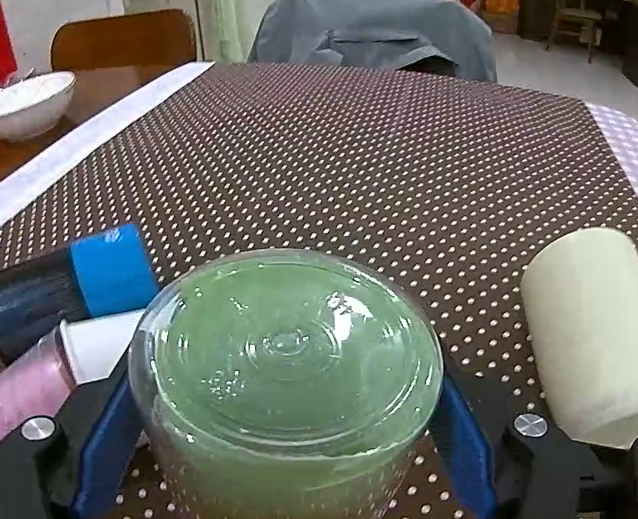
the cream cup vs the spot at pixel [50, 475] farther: cream cup
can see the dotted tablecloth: Y
